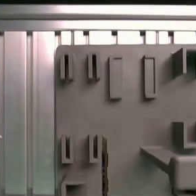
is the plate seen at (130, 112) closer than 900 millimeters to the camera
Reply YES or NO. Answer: YES
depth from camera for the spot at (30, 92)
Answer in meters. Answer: 0.373 meters
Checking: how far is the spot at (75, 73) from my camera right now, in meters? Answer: 0.372 meters
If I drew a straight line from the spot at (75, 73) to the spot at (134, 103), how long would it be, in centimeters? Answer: 9.0 centimeters
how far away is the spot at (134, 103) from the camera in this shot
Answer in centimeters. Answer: 37.1 centimeters
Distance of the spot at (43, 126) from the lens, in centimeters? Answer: 37.0 centimeters
